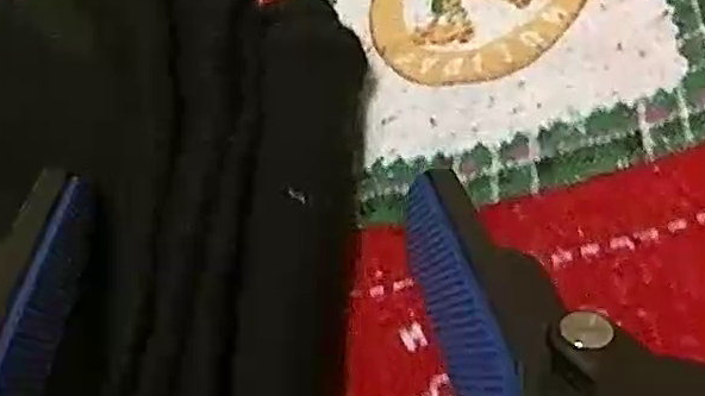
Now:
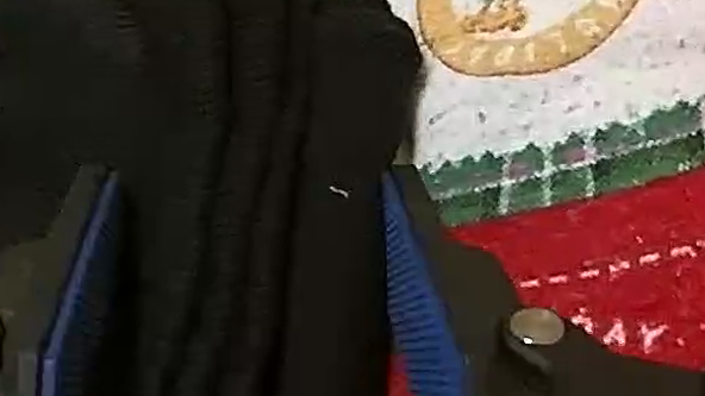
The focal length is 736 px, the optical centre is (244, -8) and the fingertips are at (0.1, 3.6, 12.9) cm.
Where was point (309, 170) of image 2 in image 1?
[259, 175]
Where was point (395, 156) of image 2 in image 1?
[353, 158]
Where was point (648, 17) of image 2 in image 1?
[588, 28]
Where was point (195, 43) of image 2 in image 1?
[150, 52]
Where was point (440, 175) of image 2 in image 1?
[392, 170]
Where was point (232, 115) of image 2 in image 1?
[185, 122]
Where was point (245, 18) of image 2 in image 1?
[197, 28]
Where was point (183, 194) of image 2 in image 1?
[139, 198]
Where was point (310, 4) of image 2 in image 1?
[260, 15]
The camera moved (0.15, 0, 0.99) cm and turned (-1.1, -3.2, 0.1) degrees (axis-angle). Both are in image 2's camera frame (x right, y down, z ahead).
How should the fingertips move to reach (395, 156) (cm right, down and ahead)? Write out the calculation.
Same point in image 1: (353, 158)
Lens distortion: too large to triangulate
Estimated depth ≈ 12.2 cm
Right of the camera = (x − centre x) × depth / focal length = (395 − 244) × 12.2 / 736 = 2.5 cm
Down from the camera = (y − centre y) × depth / focal length = (156 − (-8)) × 12.2 / 736 = 2.7 cm
Offset = (right, down, depth) − fingertips = (2.5, 2.7, 12.2) − (0.1, 3.6, 12.9) = (2.4, -0.9, -0.7) cm
Between the fingers? maybe
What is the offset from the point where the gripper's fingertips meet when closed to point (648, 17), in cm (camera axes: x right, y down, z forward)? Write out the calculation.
Same point in image 1: (588, 28)
Lens distortion: too large to triangulate
Estimated depth ≈ 11.6 cm
Right of the camera ≈ 7.1 cm
Down from the camera ≈ 0.4 cm
Offset = (right, down, depth) − fingertips = (7.1, 0.4, 11.6) − (0.1, 3.6, 12.9) = (7.0, -3.2, -1.3) cm
Between the fingers? no
